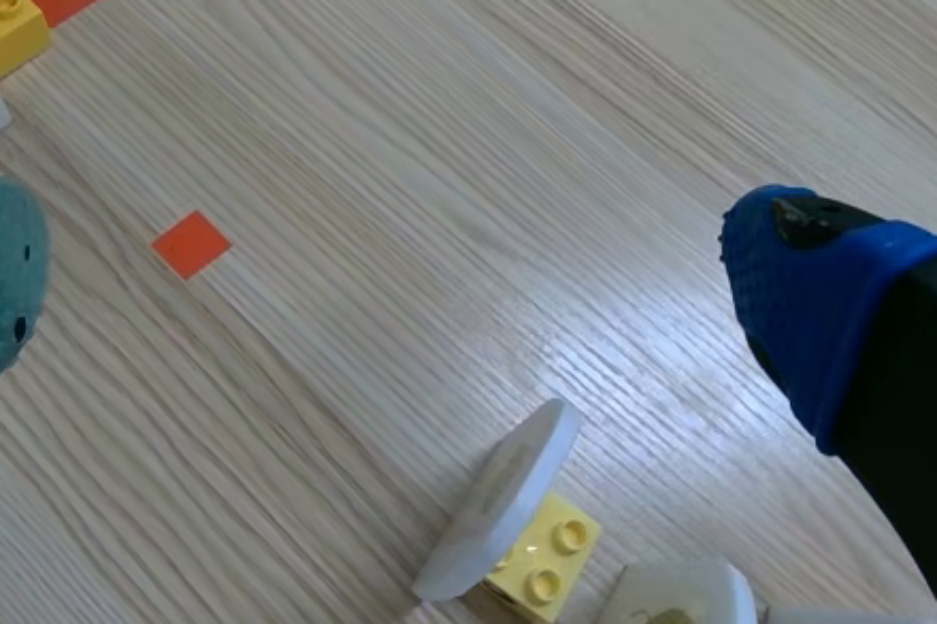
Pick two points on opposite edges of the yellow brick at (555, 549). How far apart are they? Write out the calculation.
Real size ≈ 3.4 cm
Endpoints: (513, 609), (583, 512)
Size in the image = sqrt((583 - 513)^2 + (609 - 512)^2) = 120 px
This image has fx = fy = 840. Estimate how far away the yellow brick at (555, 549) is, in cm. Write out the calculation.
Distance = focal length * real size / size in the image = 840 * 3.4 / 120 = 23.8 cm
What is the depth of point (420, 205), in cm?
31.0
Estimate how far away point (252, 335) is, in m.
0.279
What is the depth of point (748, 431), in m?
0.290
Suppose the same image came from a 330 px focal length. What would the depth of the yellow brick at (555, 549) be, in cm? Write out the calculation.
Distance = focal length * real size / size in the image = 330 * 3.4 / 120 = 9.3 cm
